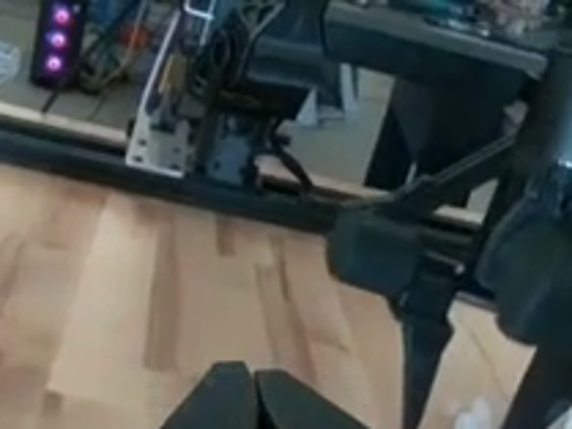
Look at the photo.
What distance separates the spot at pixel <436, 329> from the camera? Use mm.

about 440 millimeters

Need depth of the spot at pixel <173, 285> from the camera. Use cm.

about 62.0 centimeters

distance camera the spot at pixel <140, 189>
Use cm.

about 76.2 centimeters

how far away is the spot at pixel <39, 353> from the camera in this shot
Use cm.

about 49.2 centimeters

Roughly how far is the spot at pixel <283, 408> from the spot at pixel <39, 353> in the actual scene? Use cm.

about 42.6 centimeters

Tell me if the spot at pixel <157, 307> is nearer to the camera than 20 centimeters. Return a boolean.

false

